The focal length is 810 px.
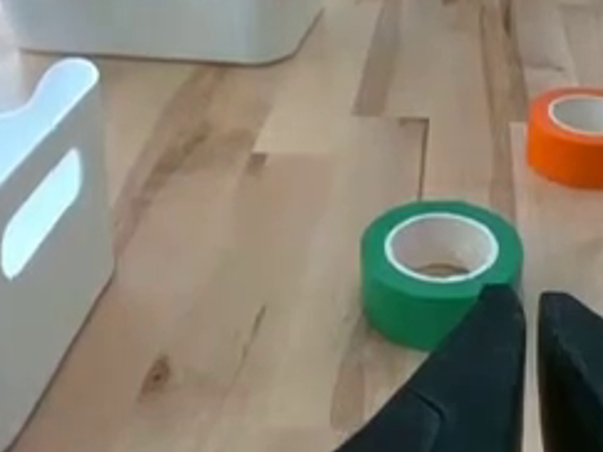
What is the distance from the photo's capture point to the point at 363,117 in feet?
1.45

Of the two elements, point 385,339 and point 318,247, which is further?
point 318,247

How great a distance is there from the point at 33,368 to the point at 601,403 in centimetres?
23.4

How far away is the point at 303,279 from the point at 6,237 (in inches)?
4.30

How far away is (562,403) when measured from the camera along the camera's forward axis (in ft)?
0.28

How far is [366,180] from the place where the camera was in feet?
1.27

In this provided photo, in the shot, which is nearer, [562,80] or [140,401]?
[140,401]

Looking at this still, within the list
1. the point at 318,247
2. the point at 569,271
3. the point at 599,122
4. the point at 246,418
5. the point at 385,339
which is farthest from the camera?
the point at 599,122

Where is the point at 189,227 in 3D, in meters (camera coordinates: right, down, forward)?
(-0.046, 0.000, 0.365)

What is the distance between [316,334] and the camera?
30.1 cm

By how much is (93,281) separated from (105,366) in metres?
0.04

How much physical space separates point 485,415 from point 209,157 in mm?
354

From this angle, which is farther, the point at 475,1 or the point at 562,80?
the point at 475,1

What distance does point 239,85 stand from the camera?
1.585 feet

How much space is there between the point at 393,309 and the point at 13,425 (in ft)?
0.41

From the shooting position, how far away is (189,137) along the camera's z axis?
43.3 cm

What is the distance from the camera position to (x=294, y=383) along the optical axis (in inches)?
11.09

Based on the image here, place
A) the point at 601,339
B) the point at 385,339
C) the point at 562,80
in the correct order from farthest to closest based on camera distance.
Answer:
the point at 562,80 → the point at 385,339 → the point at 601,339

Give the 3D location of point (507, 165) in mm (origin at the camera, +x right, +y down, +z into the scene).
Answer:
(103, -30, 390)

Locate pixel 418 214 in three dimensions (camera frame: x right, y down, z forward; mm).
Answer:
(46, -4, 313)

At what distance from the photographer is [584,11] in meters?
0.57

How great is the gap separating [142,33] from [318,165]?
0.565ft

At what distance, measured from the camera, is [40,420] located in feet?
0.91
